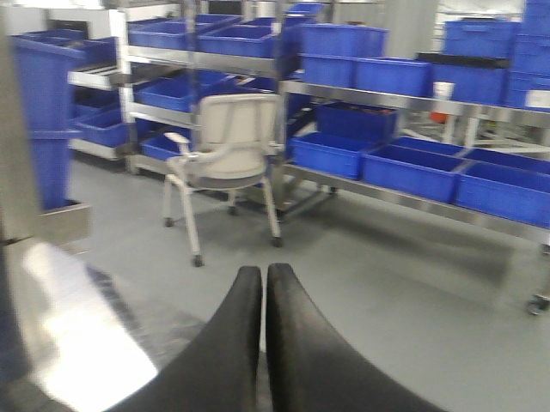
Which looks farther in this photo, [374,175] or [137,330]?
[374,175]

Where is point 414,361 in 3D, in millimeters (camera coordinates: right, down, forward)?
(534, 636, 1556)

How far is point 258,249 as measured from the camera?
222.0cm

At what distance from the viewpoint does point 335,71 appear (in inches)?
78.23

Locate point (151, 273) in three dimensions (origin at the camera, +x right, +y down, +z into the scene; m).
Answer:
(-0.541, 0.407, 1.997)

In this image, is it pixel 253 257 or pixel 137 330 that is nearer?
pixel 137 330

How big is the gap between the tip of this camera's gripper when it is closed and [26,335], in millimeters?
395

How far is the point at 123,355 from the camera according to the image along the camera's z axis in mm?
389

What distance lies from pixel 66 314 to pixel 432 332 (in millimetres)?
1636

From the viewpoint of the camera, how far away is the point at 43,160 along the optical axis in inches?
27.17

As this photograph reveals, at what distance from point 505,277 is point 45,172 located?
213.4 cm

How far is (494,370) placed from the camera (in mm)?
1593

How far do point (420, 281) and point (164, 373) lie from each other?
6.996ft

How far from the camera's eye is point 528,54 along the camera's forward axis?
6.137 ft

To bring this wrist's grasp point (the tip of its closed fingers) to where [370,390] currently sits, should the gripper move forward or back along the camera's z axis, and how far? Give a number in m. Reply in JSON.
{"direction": "back", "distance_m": 0.056}

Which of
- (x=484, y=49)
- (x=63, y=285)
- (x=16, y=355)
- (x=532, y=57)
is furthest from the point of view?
(x=484, y=49)

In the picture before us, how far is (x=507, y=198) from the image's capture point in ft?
6.535

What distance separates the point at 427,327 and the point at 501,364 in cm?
28.1

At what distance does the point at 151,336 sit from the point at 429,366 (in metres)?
1.446

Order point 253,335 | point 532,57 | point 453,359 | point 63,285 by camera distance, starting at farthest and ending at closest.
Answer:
1. point 532,57
2. point 453,359
3. point 63,285
4. point 253,335

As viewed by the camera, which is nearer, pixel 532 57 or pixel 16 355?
pixel 16 355

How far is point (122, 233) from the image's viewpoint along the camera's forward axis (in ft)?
7.769

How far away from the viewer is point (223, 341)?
0.082 metres

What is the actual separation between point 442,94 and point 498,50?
304mm

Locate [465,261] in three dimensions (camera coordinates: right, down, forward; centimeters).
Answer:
(102.0, 38.5, 220.9)

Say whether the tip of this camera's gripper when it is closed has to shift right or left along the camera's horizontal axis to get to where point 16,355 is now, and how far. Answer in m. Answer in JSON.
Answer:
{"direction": "left", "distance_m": 0.230}

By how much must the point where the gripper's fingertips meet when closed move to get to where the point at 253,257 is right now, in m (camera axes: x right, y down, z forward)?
(-0.067, 0.328, 2.015)
